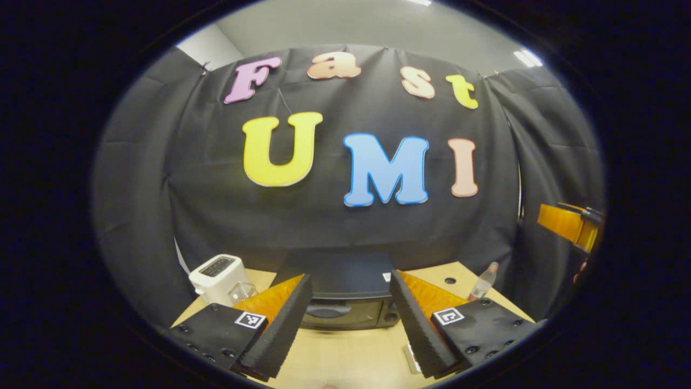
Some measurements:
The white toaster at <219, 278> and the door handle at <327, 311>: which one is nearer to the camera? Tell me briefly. The door handle.
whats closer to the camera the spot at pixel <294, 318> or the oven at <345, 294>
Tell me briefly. Looks like the spot at pixel <294, 318>.
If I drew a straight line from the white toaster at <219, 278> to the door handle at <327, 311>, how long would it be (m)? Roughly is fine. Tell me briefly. Roughly 0.36 metres.
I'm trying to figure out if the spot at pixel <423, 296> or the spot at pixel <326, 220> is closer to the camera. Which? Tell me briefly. The spot at pixel <423, 296>, I think.
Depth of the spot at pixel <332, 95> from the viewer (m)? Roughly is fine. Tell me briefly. 0.61 metres or so.
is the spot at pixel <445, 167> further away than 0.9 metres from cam no
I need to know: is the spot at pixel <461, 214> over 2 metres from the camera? no
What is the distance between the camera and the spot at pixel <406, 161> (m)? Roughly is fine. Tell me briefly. 0.66 metres, roughly.
